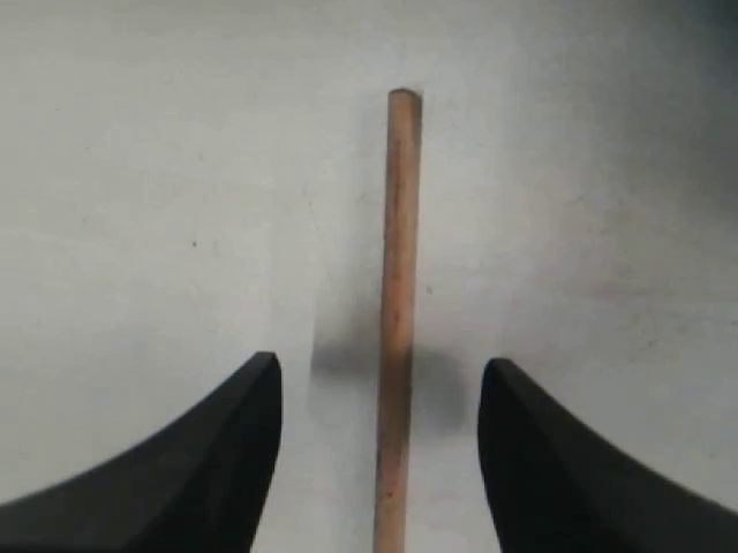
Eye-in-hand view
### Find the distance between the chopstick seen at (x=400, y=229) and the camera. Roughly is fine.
13 centimetres

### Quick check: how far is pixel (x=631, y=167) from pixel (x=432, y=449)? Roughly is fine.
8 centimetres

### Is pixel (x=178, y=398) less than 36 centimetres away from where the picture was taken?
yes

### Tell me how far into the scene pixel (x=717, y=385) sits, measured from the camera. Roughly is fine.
12 centimetres

